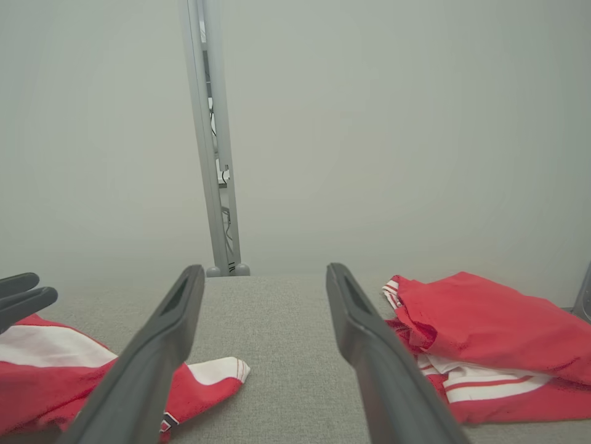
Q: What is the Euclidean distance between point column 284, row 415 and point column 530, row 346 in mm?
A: roughly 210mm
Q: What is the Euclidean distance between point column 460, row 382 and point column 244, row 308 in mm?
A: roughly 236mm
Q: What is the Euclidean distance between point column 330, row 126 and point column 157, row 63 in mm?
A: roughly 390mm
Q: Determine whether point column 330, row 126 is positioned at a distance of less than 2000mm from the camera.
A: Yes.
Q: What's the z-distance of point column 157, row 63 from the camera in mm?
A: 631mm or so.
